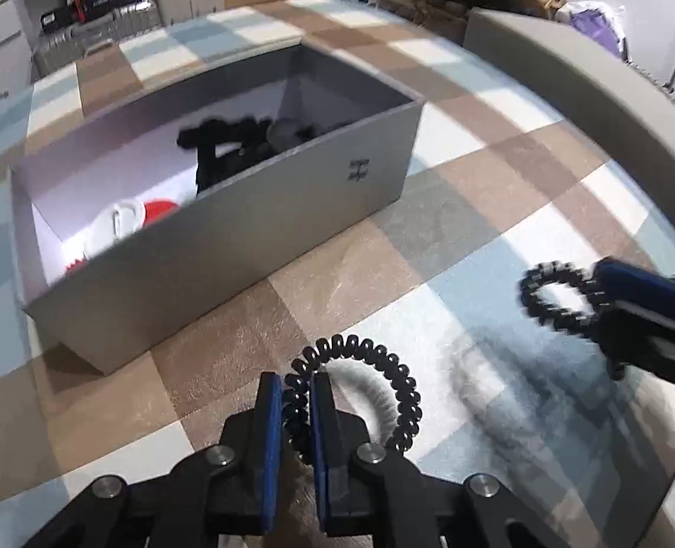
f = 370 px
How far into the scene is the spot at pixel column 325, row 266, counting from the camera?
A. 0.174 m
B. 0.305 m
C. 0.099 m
A
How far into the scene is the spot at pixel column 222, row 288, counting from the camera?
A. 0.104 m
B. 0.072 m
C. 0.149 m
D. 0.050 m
C
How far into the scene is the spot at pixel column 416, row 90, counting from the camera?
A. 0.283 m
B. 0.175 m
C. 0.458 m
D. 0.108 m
A
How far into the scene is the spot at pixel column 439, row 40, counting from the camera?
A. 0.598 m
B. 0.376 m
B
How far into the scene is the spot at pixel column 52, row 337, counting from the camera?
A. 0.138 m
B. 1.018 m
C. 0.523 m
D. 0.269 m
A
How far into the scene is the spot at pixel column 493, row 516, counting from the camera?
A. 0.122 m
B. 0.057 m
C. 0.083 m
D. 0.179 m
B
